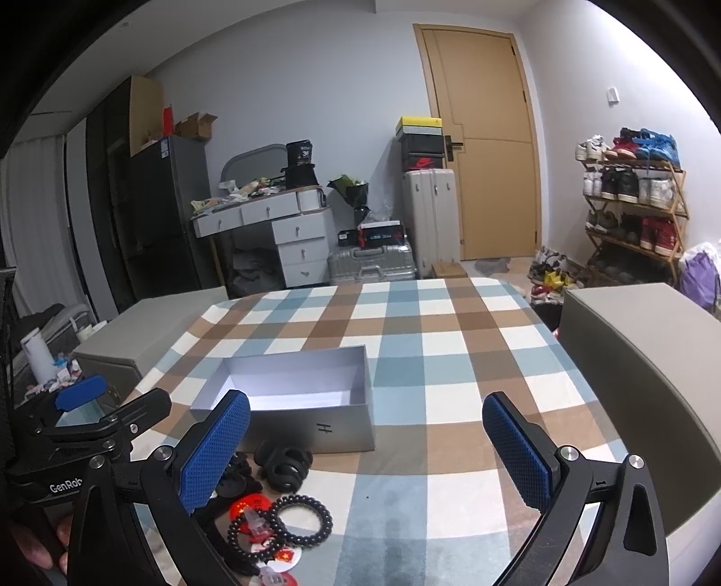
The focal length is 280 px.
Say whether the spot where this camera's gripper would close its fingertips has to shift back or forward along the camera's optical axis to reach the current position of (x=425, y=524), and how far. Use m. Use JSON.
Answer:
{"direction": "forward", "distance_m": 0.038}

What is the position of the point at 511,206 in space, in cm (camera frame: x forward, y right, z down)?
(198.2, 120.3, -89.0)

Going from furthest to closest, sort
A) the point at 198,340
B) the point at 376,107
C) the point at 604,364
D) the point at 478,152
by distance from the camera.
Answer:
1. the point at 478,152
2. the point at 376,107
3. the point at 198,340
4. the point at 604,364

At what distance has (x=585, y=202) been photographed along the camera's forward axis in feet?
4.61

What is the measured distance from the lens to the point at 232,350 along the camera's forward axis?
0.46 m

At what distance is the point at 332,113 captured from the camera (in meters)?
1.70

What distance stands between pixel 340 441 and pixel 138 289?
262.5 cm

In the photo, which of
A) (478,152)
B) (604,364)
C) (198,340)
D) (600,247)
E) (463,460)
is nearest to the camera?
(463,460)

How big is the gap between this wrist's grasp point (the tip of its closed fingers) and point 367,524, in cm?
14.0

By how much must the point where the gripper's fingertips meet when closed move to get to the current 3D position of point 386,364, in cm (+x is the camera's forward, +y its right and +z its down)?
(24.4, 2.5, 3.4)

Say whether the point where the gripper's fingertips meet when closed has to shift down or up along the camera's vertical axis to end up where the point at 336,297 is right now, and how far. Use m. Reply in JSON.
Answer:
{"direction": "up", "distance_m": 0.070}

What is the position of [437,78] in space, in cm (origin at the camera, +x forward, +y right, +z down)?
(154.6, 54.4, -184.1)

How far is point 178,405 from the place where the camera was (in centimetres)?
32.2

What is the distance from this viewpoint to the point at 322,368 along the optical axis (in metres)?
0.32

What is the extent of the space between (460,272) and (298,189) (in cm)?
108.7

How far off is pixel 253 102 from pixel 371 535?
8.407 ft

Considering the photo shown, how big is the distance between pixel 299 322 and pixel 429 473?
0.39 meters

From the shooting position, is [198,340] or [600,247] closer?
[198,340]

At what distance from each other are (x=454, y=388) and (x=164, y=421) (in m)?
0.39

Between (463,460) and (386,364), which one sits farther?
(386,364)

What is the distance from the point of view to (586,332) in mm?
333

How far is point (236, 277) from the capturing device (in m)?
1.91

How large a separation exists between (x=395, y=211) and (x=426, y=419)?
197.5 centimetres

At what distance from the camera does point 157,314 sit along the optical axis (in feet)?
1.84

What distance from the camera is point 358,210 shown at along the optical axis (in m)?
1.89

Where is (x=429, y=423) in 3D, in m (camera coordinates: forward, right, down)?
(0.267, 0.063, 0.115)

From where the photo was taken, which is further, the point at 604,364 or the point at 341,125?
the point at 341,125
